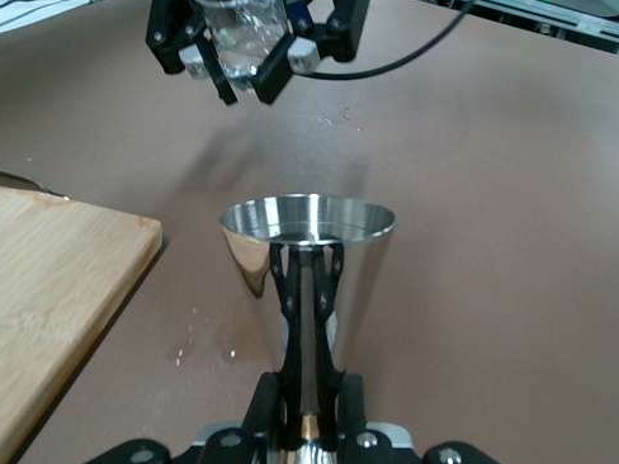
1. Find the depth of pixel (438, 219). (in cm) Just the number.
39.7
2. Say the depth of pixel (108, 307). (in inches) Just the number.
10.0
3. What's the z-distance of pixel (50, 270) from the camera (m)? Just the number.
0.261
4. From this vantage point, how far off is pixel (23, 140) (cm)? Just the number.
38.2
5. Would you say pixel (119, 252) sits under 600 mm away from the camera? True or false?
true
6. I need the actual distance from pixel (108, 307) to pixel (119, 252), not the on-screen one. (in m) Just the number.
0.037
